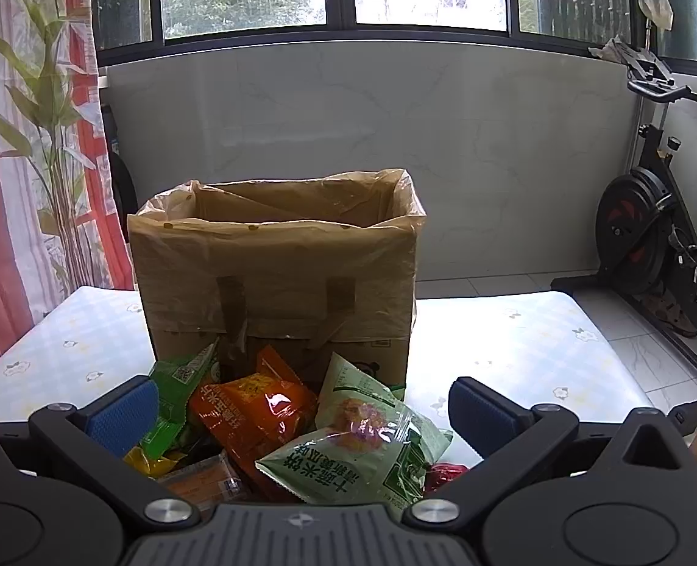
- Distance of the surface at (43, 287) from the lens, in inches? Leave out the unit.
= 29.2
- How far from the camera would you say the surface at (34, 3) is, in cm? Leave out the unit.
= 59.7
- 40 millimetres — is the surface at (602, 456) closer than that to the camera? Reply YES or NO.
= NO
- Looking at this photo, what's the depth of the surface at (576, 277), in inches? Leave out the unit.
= 72.4
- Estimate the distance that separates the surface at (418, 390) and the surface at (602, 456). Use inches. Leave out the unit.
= 19.1
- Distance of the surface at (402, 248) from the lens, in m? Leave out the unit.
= 0.423
